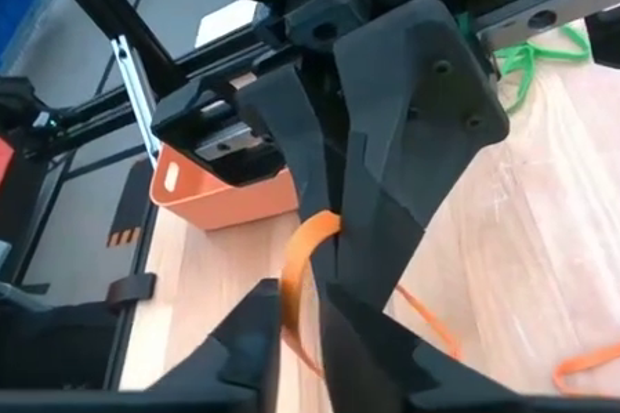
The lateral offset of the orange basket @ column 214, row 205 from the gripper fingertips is 1.9 in left.
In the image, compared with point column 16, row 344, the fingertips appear higher.
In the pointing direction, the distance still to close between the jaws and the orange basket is 9.9 in.
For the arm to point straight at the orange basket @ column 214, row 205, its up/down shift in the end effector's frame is 2.4 in down.
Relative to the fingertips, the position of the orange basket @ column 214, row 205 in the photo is higher.
